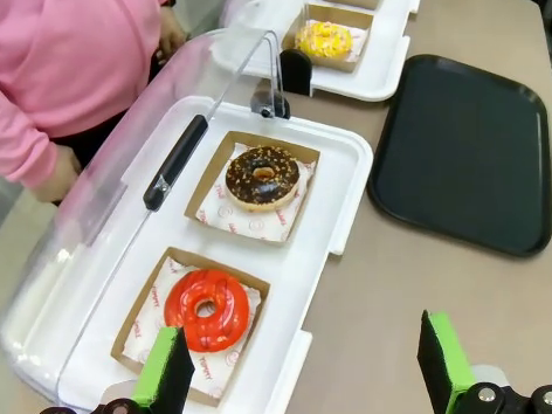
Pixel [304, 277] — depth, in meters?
0.481 meters, roughly.

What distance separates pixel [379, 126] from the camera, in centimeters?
It's roughly 60.7 centimeters from the lens.

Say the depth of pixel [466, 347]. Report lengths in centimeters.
The camera is 43.1 centimeters from pixel [466, 347].

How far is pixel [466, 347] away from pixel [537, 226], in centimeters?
I'd say 21.0 centimeters.

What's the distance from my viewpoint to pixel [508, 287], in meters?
It's 0.466 meters away.

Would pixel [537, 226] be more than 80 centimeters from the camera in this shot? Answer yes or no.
No.

